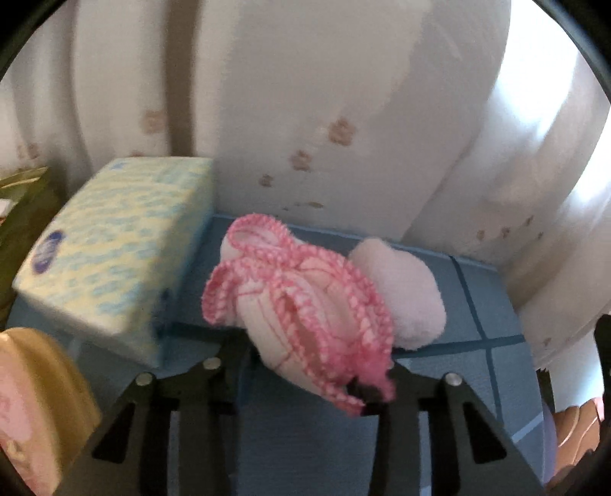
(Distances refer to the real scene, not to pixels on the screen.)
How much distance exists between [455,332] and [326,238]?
5.38 inches

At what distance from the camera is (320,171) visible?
168mm

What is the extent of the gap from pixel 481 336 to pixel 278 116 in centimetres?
24.6

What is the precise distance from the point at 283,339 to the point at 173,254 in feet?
0.253

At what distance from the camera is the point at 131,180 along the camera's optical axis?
0.106 metres

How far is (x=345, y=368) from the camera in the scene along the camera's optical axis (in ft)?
0.225

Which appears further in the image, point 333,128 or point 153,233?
point 333,128

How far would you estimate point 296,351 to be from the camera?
71 mm

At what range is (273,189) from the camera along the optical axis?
0.184 meters

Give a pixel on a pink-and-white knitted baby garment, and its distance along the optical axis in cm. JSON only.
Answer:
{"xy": [302, 305], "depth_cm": 7.1}

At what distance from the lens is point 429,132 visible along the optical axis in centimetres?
12.7

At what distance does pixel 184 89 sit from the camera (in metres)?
0.115

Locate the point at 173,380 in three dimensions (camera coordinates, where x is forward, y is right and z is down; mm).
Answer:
(68, -46, 43)

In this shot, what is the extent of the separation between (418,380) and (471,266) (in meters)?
0.228

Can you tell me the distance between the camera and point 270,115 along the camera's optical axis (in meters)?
0.134

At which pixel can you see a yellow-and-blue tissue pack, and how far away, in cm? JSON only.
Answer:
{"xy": [111, 248], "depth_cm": 7.6}

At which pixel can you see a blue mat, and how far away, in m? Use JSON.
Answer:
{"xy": [489, 305], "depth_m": 0.188}

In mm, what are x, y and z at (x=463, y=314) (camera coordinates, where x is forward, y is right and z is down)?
(171, 149, 49)

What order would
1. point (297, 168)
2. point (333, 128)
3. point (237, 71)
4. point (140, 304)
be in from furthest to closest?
point (297, 168), point (333, 128), point (237, 71), point (140, 304)

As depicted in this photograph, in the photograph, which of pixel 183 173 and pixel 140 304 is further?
pixel 183 173
